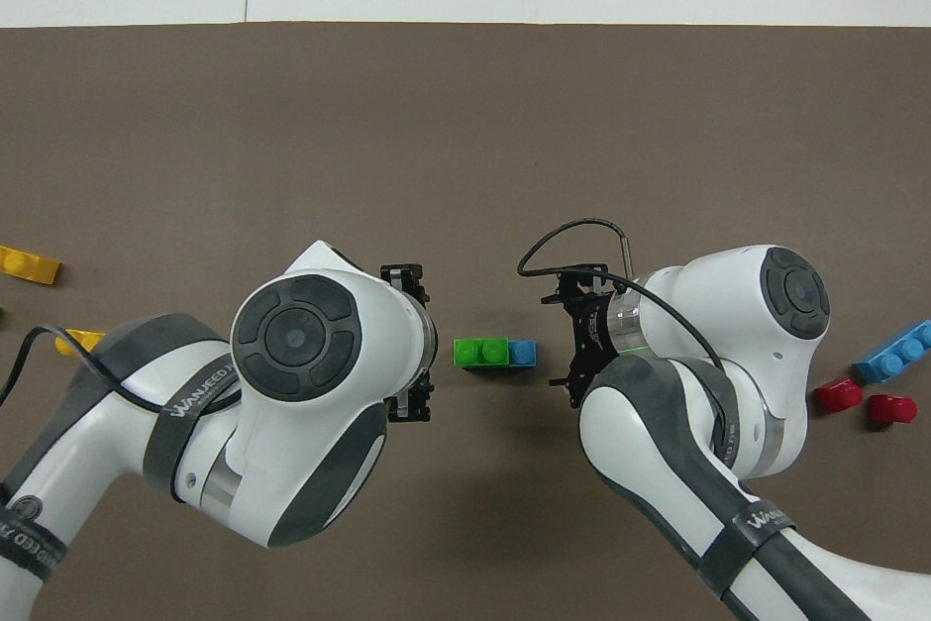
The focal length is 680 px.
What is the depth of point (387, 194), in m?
0.879
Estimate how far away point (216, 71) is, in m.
0.888
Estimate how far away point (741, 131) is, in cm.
88.5
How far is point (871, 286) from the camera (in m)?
0.853
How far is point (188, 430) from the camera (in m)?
0.389
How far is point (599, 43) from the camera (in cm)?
89.5
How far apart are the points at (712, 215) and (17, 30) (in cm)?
96.2
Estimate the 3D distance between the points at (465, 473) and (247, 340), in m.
0.518
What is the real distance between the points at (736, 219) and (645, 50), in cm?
25.5
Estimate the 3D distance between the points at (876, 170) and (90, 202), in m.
1.017
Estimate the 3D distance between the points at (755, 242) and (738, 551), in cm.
55.9
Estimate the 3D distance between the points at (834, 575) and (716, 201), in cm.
58.9
